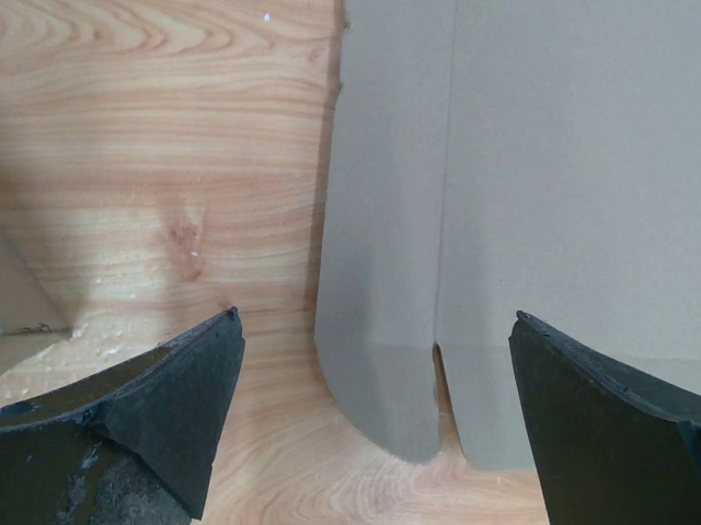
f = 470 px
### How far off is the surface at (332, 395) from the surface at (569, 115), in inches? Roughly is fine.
roughly 8 in

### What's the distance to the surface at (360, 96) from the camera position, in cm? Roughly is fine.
roughly 24 cm

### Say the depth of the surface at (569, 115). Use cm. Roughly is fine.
roughly 27 cm

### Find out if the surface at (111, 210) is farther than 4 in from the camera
yes

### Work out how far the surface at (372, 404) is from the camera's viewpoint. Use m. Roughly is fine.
roughly 0.22 m

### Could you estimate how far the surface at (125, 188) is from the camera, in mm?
roughly 208 mm

